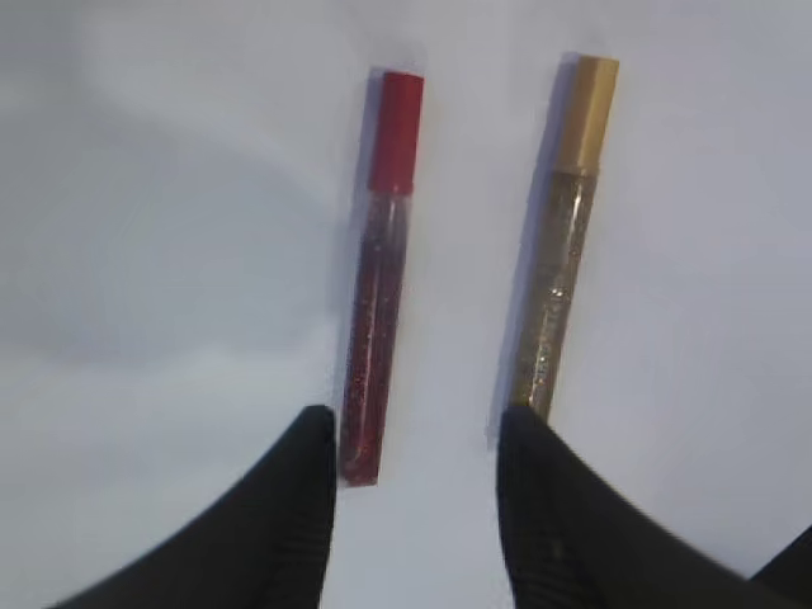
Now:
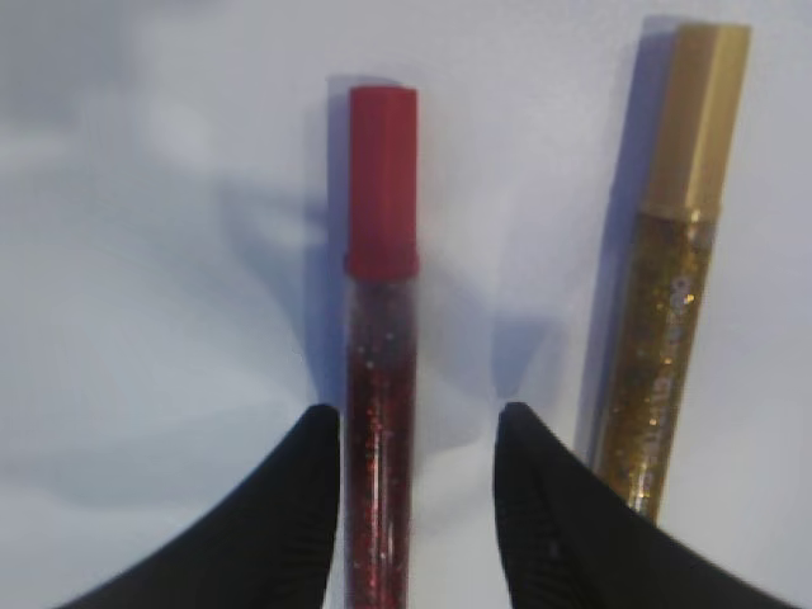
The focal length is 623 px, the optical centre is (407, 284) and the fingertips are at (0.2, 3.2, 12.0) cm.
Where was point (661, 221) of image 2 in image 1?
[562, 174]
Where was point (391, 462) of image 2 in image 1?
[383, 321]
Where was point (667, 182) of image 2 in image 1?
[568, 151]
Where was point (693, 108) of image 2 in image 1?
[584, 106]
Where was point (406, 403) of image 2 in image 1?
[396, 280]
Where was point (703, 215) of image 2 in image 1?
[588, 172]
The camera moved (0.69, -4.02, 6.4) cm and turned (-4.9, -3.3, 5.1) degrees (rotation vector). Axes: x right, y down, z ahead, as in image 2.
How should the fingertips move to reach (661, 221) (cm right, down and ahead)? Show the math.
Same point in image 1: (562, 174)
Lens distortion: small
With the camera's turn undone = (562, 174) rotated by (4.9, 3.3, -5.1) degrees = (591, 100)
Disparity in y = 100 − 221 = -121 px
Pixels from centre = 100 − 284 = -184 px
Depth = (focal length × move down − pixels from centre × move ahead) ÷ disparity = (623 × (-4.02) − (-184) × 6.4) ÷ (-121) = (-2504.46 − (-1177.6)) ÷ (-121) = -1326.86 ÷ (-121) = 11.0 cm
Right of the camera = (x − centre x) × depth ÷ focal length = (661 − 407) × 11.0 ÷ 623 = 4.5 cm
Down from the camera = (y − centre y) × depth ÷ focal length = (221 − 284) × 11.0 ÷ 623 = -1.1 cm
Offset = (right, down, depth) − fingertips = (4.5, -1.1, 11.0) − (0.2, 3.2, 12.0) = (4.3, -4.3, -1.0) cm
Between the fingers? no
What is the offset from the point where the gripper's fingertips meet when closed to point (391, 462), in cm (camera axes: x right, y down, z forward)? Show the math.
Same point in image 1: (383, 321)
Lens distortion: small
With the camera's turn undone = (383, 321) rotated by (4.9, 3.3, -5.1) degrees = (420, 268)
Disparity in y = 268 − 462 = -194 px
Pixels from centre = 268 − 284 = -16 px
Depth = (focal length × move down − pixels from centre × move ahead) ÷ disparity = (623 × (-4.02) − (-16) × 6.4) ÷ (-194) = (-2504.46 − (-102.4)) ÷ (-194) = -2402.06 ÷ (-194) = 12.4 cm
Right of the camera = (x − centre x) × depth ÷ focal length = (391 − 407) × 12.4 ÷ 623 = -0.3 cm
Down from the camera = (y − centre y) × depth ÷ focal length = (462 − 284) × 12.4 ÷ 623 = 3.5 cm
Offset = (right, down, depth) − fingertips = (-0.3, 3.5, 12.4) − (0.2, 3.2, 12.0) = (-0.5, 0.3, 0.4) cm
Between the fingers? yes
